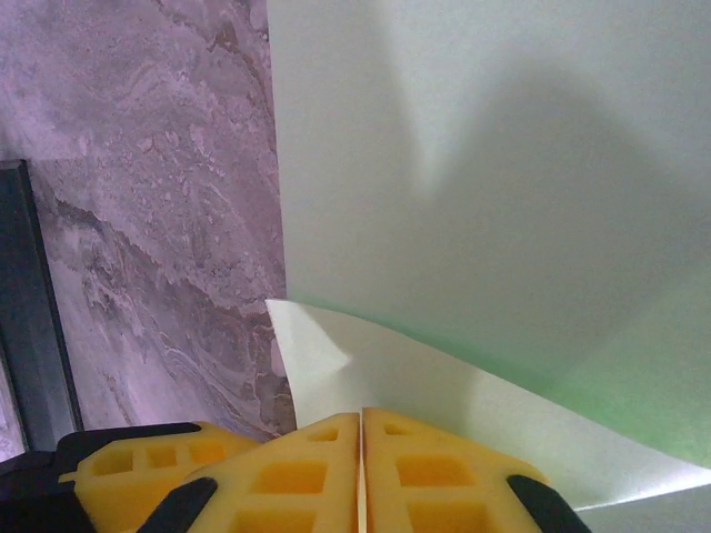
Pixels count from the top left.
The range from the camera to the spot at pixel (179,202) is 15.7 cm.
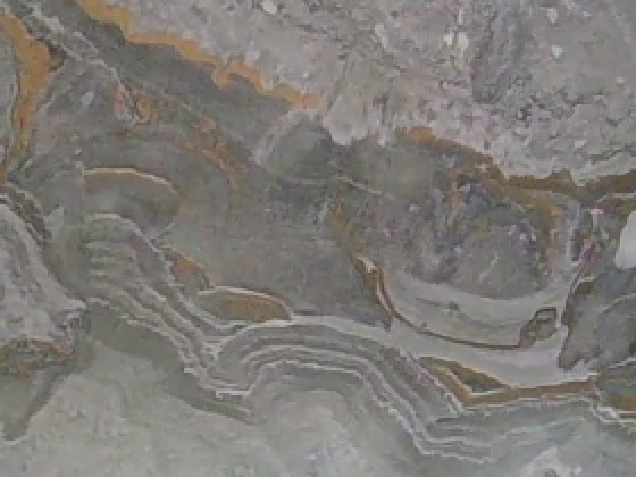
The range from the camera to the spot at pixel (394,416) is 17.1 cm.
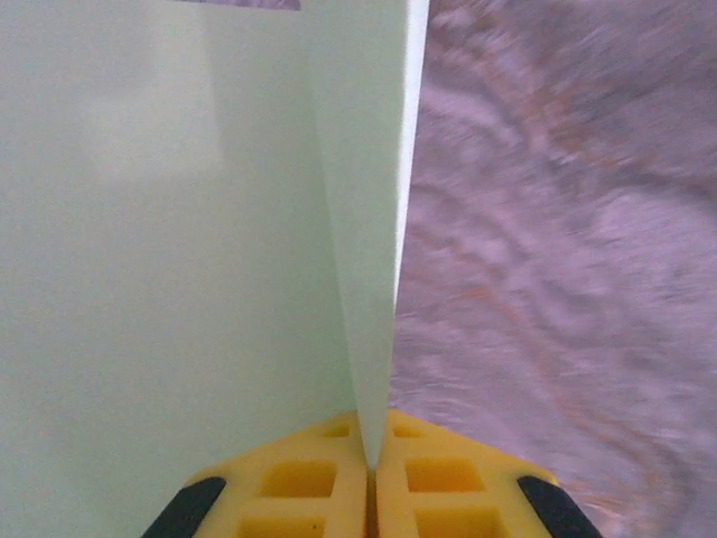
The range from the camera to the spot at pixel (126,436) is 17.3 cm.
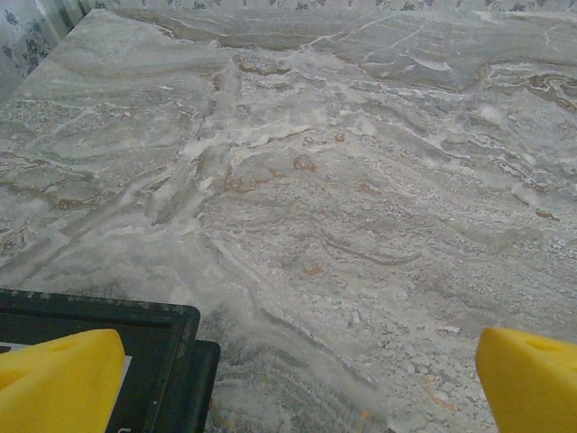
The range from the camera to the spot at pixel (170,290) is 17.2 cm.
